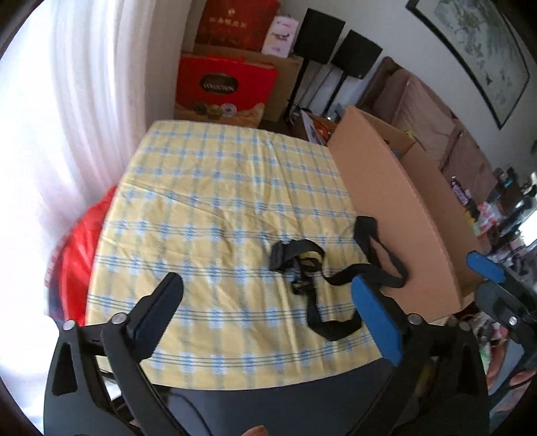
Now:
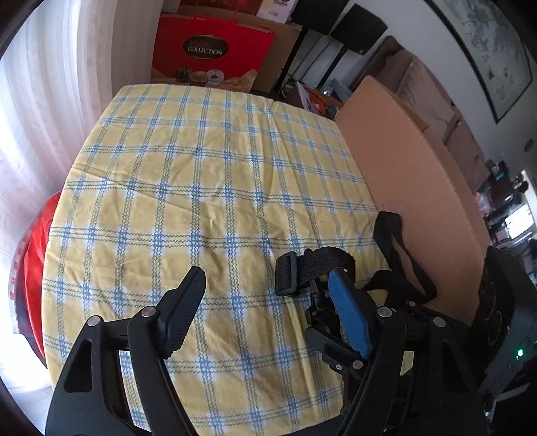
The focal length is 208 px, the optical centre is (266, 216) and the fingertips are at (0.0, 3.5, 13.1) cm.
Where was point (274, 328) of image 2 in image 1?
[266, 293]
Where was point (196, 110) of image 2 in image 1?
[214, 143]
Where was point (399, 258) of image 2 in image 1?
[376, 253]
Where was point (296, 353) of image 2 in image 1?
[282, 314]
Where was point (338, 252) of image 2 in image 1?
[311, 243]
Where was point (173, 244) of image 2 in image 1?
[200, 234]
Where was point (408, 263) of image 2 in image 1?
[386, 257]
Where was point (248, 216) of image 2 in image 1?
[251, 219]
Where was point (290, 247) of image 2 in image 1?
[281, 239]
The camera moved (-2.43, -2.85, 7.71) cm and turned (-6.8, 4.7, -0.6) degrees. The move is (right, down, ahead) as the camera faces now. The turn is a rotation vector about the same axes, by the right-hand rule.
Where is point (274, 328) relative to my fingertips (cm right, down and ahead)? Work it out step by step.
Match in image 1: (266, 293)
Lens distortion: too large to triangulate
Depth by eye: about 14.0 cm
Right of the camera: about 0.6 cm
Down from the camera: about 8.4 cm
Offset = (right, down, depth) - fingertips = (0.6, 8.4, 14.0) - (0.0, 3.5, 13.1) = (0.6, 4.9, 0.9) cm
If I closed now, would that point be between the fingertips? no
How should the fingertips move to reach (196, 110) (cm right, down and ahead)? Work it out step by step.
Match in image 1: (214, 143)
Lens distortion: too large to triangulate
Depth by eye: about 22.0 cm
Right of the camera: about -8.6 cm
Down from the camera: about -13.1 cm
Offset = (right, down, depth) - fingertips = (-8.6, -13.1, 22.0) - (0.0, 3.5, 13.1) = (-8.6, -16.6, 8.9) cm
If I closed now, would that point be between the fingertips? no
